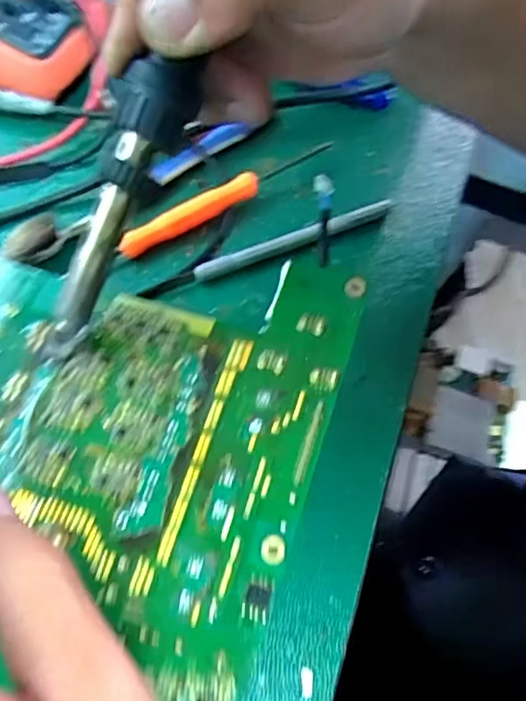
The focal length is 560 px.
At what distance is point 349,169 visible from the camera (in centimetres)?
36.1

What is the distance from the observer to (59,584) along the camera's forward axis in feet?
0.325

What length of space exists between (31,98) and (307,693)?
1.049 feet

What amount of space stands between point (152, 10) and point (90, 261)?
6.5 centimetres

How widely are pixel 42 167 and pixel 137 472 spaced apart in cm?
19.9

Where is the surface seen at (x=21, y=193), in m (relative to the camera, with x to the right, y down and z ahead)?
(-0.123, -0.076, 0.300)

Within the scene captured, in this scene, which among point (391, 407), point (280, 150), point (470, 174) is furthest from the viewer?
point (470, 174)

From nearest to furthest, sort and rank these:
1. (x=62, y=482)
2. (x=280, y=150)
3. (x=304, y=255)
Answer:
(x=62, y=482) < (x=304, y=255) < (x=280, y=150)

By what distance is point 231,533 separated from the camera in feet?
0.559

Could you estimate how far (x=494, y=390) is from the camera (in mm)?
954

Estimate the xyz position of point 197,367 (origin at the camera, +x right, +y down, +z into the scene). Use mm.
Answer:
(-23, 7, 196)

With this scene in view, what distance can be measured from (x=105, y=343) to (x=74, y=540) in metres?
0.071

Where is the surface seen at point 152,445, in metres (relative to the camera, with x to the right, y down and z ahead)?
(-0.036, 0.032, 0.182)

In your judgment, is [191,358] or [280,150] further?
[280,150]

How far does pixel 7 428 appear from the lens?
0.592 ft

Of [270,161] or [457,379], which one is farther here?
[457,379]

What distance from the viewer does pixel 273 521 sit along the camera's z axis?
0.173 metres

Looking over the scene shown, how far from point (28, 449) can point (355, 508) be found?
0.141 m

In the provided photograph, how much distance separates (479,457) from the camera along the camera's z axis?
0.934 meters

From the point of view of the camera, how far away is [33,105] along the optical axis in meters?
0.320

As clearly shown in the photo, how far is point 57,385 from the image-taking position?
7.46 inches

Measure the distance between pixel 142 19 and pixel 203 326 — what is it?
85mm
